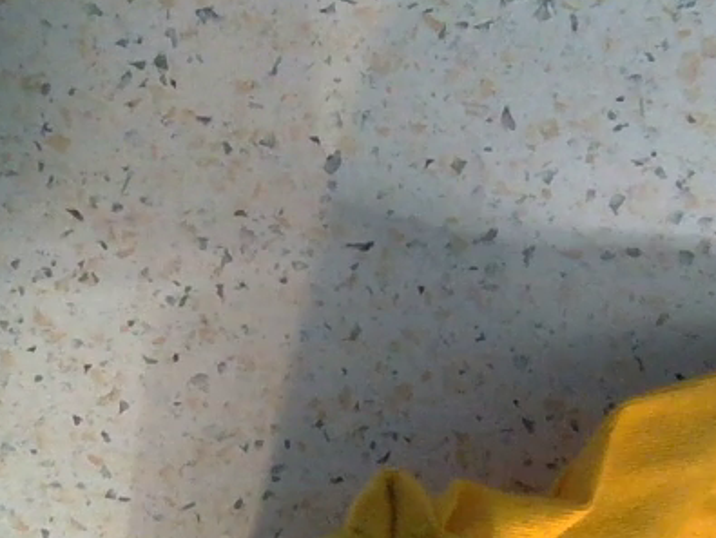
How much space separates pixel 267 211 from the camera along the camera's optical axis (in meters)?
0.14

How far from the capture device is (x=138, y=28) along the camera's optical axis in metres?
0.14

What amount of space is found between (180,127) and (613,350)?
0.09 m

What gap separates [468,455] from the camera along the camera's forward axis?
0.14m

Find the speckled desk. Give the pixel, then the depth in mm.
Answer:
[167,151], 137 mm

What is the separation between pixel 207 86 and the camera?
5.33 inches

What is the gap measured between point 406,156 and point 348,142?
0.01 meters

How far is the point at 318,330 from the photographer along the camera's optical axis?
13.9 cm

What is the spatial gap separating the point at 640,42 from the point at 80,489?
14.1 centimetres

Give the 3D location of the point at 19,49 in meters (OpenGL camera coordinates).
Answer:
(-0.064, 0.041, -0.137)

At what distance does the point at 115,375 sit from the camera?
14.2 cm

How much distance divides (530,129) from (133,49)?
7.6 cm

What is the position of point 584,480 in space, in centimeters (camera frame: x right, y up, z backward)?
(4.3, -4.1, -13.1)

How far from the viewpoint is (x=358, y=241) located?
136mm

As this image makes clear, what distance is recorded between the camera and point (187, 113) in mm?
136
